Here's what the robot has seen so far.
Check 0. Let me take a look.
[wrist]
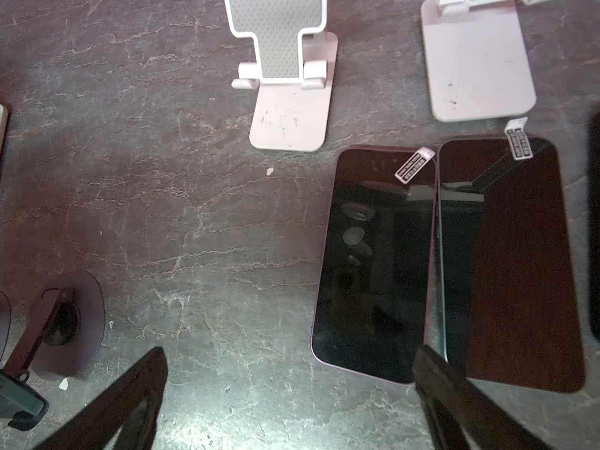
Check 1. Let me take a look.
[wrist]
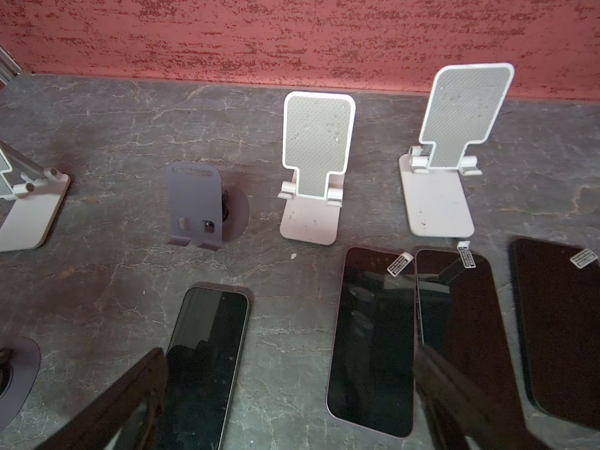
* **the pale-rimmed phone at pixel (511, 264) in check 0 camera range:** 16.6 cm
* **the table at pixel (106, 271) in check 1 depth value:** 28.6 cm
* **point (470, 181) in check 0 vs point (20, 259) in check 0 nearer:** Point (470, 181) in check 0
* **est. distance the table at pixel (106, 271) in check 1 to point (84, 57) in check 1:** 46.4 cm
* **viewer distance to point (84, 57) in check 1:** 48.0 cm
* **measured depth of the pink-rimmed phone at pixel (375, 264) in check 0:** 17.8 cm
